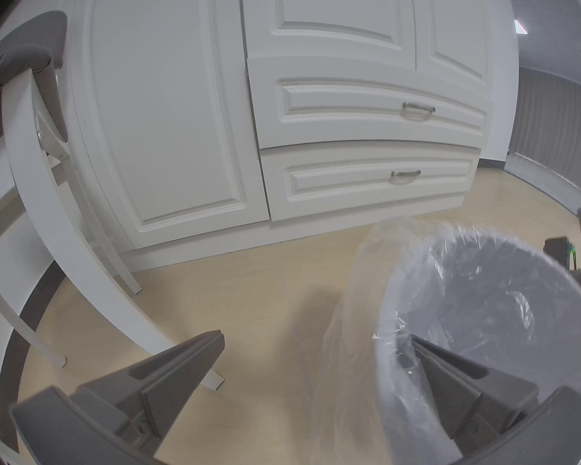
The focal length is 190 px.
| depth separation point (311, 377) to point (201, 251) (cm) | 26.5 |
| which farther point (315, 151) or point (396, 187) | point (396, 187) |
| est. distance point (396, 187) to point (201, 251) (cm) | 59.7 |
